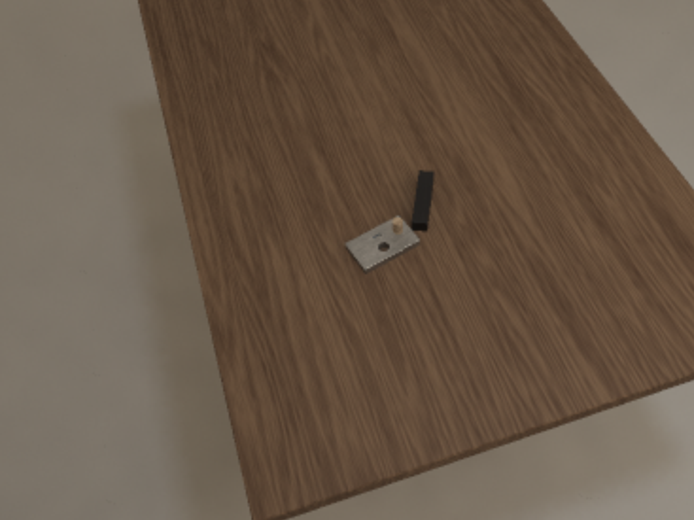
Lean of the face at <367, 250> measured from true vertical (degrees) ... 90 deg
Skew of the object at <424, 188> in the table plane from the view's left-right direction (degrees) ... 81 deg
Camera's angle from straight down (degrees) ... 36 deg
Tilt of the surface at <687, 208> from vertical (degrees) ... 90 deg
